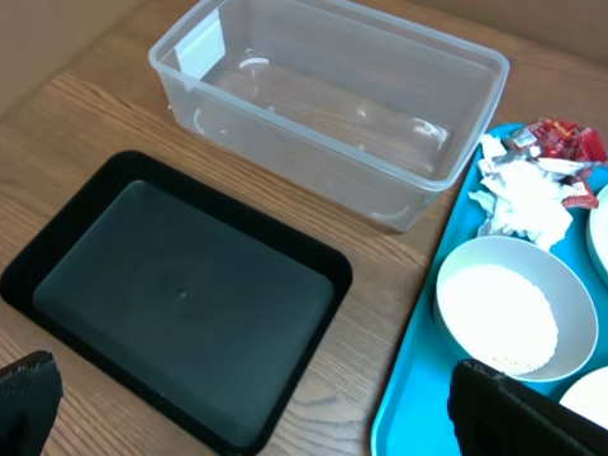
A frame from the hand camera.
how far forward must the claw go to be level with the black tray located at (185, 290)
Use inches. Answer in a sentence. In the gripper's forward direction, the gap from the tips to the black tray located at (185, 290) measures 10.0 in.
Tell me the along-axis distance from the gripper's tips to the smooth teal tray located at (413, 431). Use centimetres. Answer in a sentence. The along-axis distance from the fingertips to the smooth teal tray located at (413, 431) works out to 15.1 cm.
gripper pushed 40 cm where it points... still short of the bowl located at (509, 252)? no
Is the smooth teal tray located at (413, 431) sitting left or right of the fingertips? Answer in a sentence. The smooth teal tray located at (413, 431) lies to the gripper's right.
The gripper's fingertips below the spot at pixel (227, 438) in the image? No.
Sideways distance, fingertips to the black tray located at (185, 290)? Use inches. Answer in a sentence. To line the gripper up with the black tray located at (185, 290), it needs to move 2.6 in to the left.
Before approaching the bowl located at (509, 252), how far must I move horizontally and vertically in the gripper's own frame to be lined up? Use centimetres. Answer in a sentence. The in-plane displacement from the gripper axis to the bowl located at (509, 252) amounts to 22.3 cm to the right and 10.5 cm down.
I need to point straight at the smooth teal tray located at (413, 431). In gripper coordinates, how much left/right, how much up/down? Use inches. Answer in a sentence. The in-plane displacement from the gripper axis to the smooth teal tray located at (413, 431) amounts to 4.9 in to the right and 8.5 in down.
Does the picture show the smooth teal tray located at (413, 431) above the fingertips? No.
